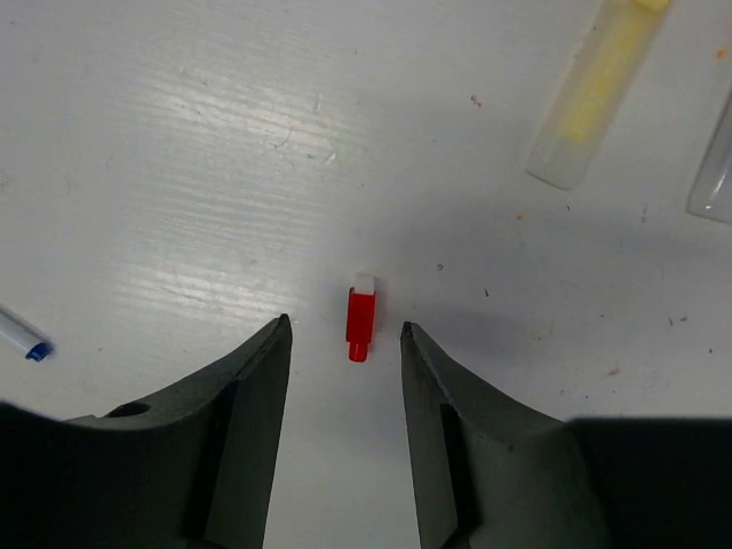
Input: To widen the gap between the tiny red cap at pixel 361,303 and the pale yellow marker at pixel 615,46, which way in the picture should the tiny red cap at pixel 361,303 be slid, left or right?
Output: Left
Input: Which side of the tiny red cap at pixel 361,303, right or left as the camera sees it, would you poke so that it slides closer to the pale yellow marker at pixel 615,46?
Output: Left
